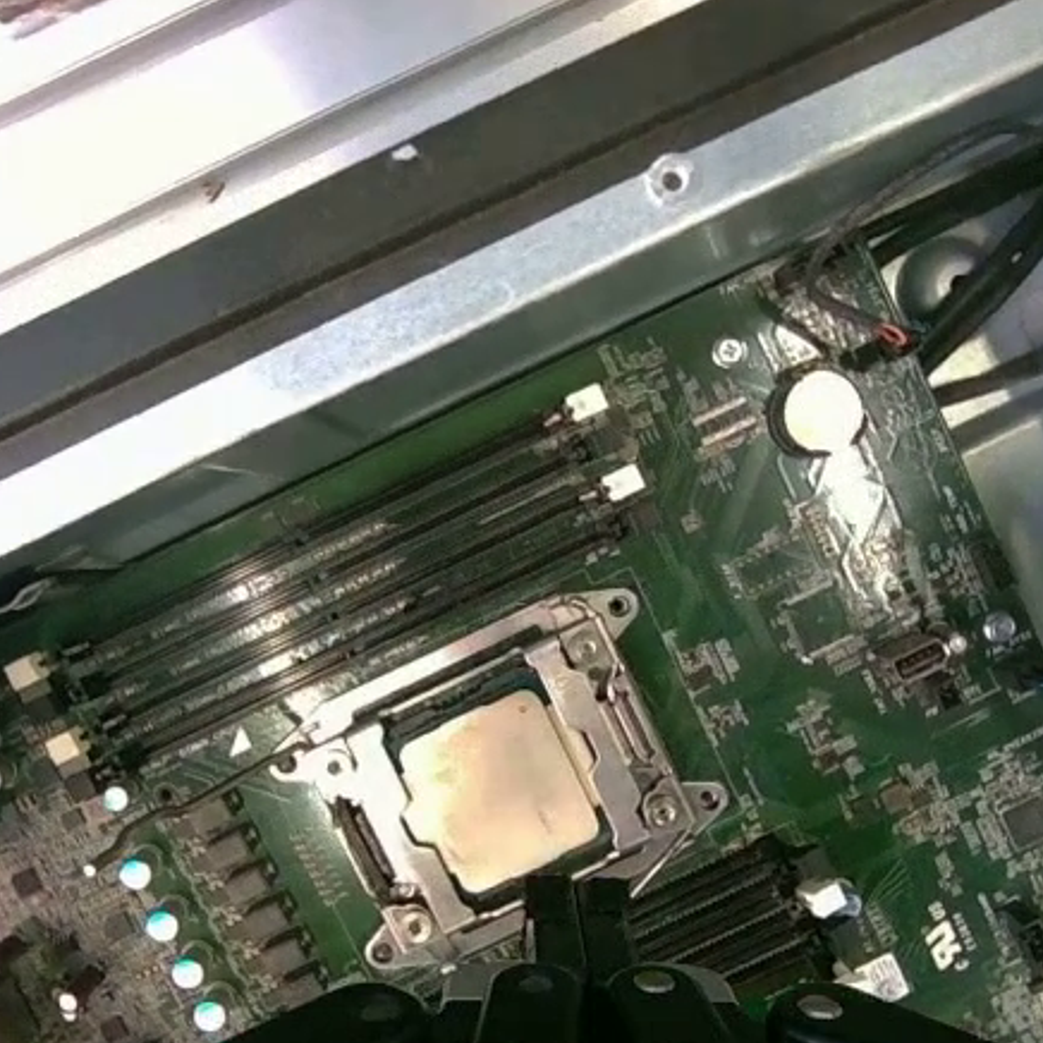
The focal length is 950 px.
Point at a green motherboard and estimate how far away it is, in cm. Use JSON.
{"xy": [101, 807], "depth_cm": 24.0}
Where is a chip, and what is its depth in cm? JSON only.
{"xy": [1032, 828], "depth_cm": 25.0}
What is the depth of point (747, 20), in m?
0.09
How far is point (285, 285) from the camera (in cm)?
8.9
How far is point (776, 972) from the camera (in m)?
0.24
